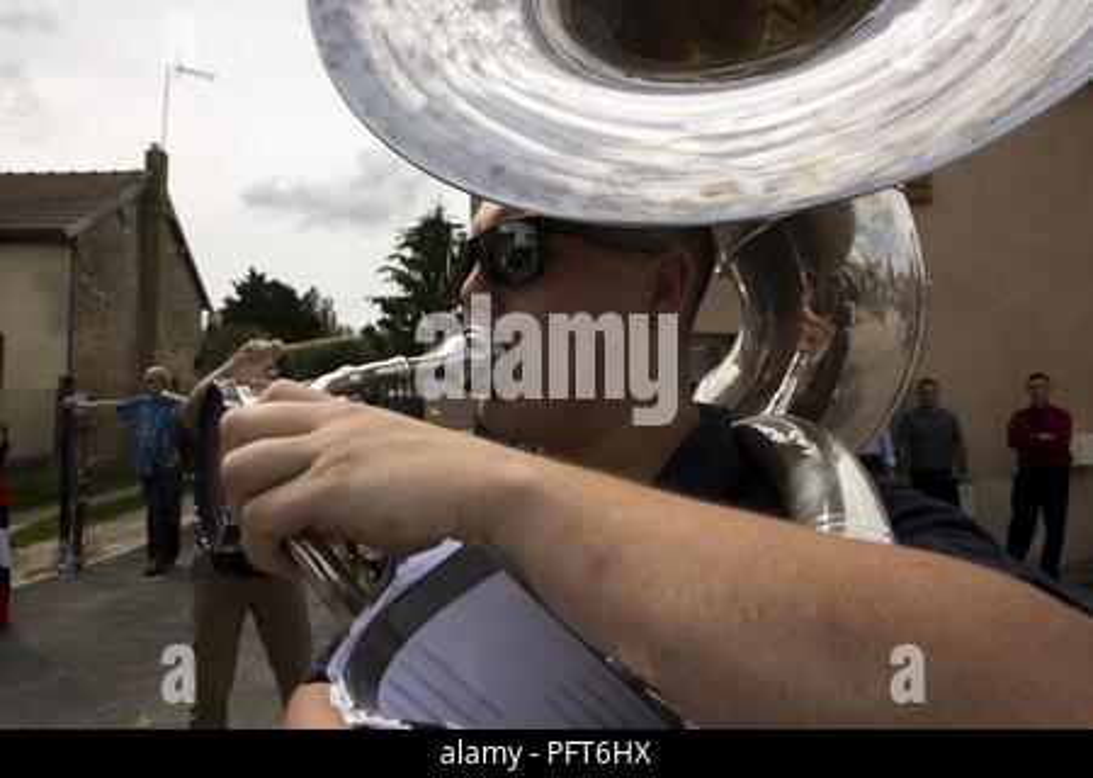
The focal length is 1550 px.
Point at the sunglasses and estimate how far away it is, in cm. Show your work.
Position in the image: (525, 249)
Edge pixels: (448, 261), (664, 244)
Span in pixels = sqrt((664 - 448)^2 + (261 - 244)^2) = 217 px
Actual span: about 14.0 cm
Distance = focal length * actual span / span in pixels = 1550 * 14.0 / 217 = 100.0 cm
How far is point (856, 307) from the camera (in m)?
1.184
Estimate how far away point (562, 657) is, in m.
0.802
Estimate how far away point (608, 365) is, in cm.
100.2
